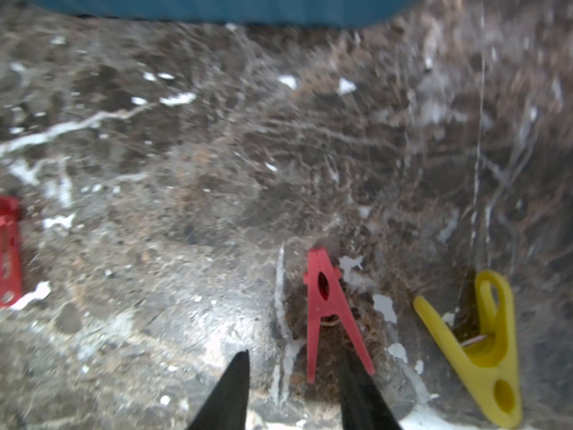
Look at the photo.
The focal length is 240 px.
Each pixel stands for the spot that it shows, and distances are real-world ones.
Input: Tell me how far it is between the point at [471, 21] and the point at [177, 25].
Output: 5.7 in
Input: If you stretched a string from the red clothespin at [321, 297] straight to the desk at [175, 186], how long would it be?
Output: 3.6 in
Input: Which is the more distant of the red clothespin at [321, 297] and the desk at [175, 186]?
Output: the desk
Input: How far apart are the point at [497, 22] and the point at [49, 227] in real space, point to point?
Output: 9.7 in
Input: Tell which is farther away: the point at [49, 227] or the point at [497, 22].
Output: the point at [49, 227]
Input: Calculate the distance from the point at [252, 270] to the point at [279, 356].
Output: 1.6 in
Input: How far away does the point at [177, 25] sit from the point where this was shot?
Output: 5.1 in
